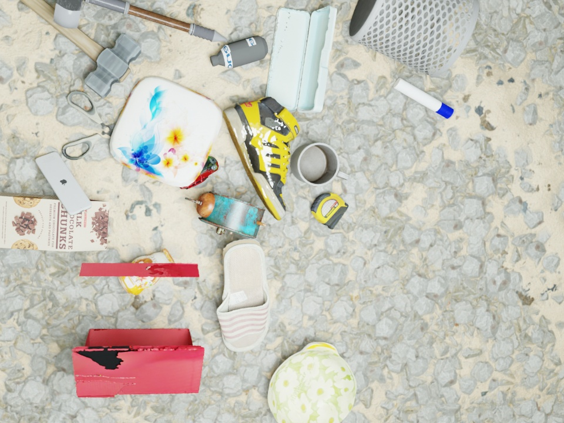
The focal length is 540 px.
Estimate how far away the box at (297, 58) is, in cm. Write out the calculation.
Edges: (306, 11), (291, 110)
Physical size across the line of sight ≈ 19.5 cm
Size in pixels = √((306 − 291)² + (110 − 11)²) = 100 px
Depth = focal length × physical size / size in pixels = 540 × 19.5 / 100 = 105.3 cm
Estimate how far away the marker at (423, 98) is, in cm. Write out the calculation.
Edges: (395, 82), (452, 115)
Physical size across the line of sight ≈ 13.6 cm
Size in pixels = √((452 − 395)² + (115 − 82)²) = 66 px
Depth = focal length × physical size / size in pixels = 540 × 13.6 / 66 = 111.3 cm
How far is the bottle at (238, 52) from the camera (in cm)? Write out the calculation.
Edges: (210, 61), (267, 45)
Physical size across the line of sight ≈ 11.3 cm
Size in pixels = √((267 − 210)² + (61 − 45)²) = 59 px
Depth = focal length × physical size / size in pixels = 540 × 11.3 / 59 = 103.4 cm
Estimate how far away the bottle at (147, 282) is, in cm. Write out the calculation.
Edges: (122, 285), (170, 255)
Physical size across the line of sight ≈ 11.2 cm
Size in pixels = √((170 − 122)² + (285 − 255)²) = 57 px
Depth = focal length × physical size / size in pixels = 540 × 11.2 / 57 = 106.1 cm
